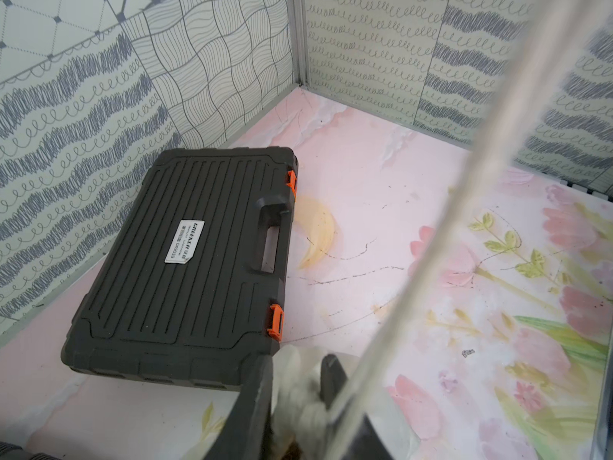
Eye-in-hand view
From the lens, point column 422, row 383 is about 34 cm away.
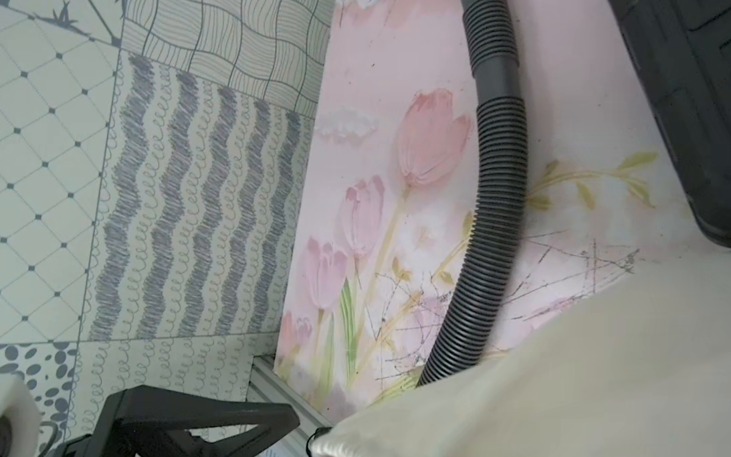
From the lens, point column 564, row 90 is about 41 cm away.
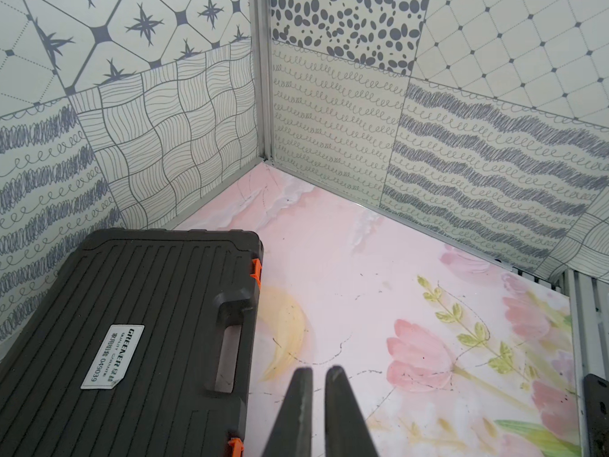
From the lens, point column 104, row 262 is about 46 cm away.
